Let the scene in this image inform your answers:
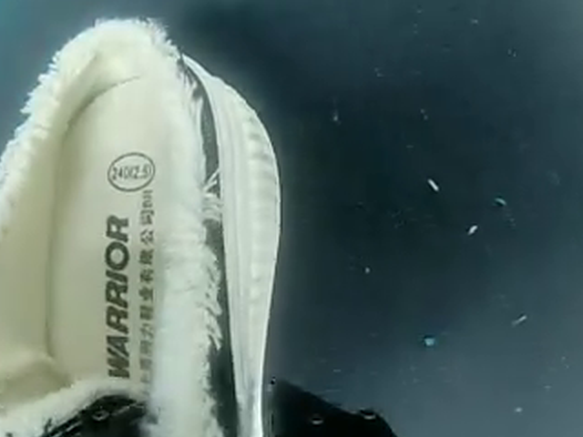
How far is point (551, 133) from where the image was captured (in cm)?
11.5

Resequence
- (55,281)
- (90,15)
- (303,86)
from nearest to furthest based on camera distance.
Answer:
(55,281)
(303,86)
(90,15)

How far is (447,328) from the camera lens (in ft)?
0.376

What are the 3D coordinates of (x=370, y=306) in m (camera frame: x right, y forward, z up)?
(0.026, 0.119, -0.028)

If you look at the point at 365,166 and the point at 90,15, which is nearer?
the point at 365,166

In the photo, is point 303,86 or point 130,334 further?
point 303,86

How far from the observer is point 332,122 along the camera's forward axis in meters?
0.127

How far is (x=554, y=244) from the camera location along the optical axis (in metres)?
0.111

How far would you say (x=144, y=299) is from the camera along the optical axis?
107 mm

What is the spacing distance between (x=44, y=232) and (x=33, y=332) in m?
0.032

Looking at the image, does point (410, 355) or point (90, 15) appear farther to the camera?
point (90, 15)

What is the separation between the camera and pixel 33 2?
16.0 centimetres

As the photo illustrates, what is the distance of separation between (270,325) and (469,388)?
72 mm

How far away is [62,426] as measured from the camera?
0.251 ft

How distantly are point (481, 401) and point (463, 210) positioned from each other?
0.212ft

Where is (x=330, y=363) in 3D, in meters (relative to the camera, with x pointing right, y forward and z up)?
(0.014, 0.119, -0.047)

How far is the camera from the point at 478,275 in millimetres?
115

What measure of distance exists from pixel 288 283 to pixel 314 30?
9.2 cm

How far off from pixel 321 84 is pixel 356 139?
0.023 meters

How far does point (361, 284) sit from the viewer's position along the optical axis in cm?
12.0

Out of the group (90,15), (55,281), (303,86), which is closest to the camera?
(55,281)

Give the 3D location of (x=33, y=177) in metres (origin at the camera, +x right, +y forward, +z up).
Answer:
(-0.076, 0.096, 0.014)
